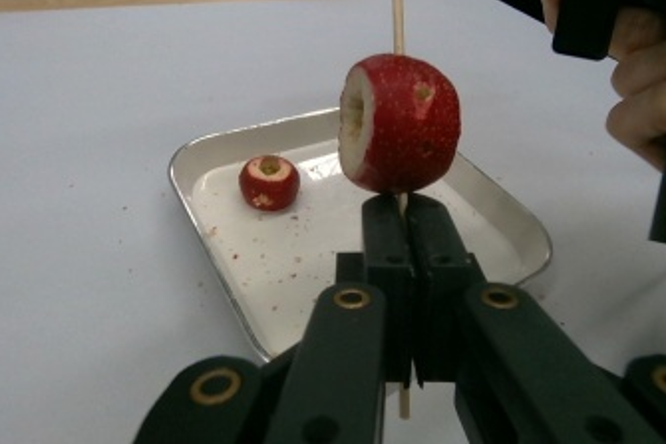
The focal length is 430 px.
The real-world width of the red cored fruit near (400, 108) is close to 2.5cm.
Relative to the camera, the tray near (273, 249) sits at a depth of 19.7cm.
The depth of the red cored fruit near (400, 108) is 8.1cm.
